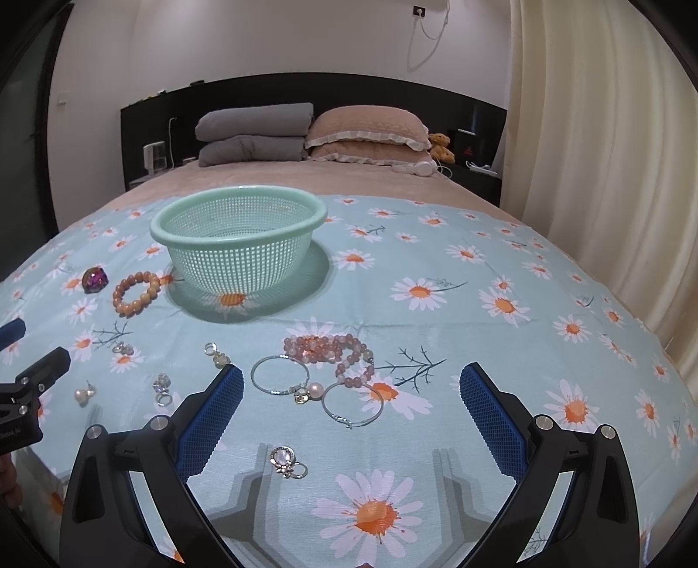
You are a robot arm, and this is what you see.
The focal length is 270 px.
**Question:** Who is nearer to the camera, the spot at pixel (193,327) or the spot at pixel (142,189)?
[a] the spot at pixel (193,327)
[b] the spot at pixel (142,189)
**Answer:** [a]

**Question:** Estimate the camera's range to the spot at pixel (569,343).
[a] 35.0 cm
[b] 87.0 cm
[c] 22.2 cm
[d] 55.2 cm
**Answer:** [c]

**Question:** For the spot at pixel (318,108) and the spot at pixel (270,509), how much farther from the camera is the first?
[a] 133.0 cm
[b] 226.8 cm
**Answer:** [a]

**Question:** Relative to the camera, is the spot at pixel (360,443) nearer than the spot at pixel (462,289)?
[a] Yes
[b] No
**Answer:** [a]

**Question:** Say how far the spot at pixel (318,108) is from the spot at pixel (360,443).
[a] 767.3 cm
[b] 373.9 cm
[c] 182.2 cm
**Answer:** [c]

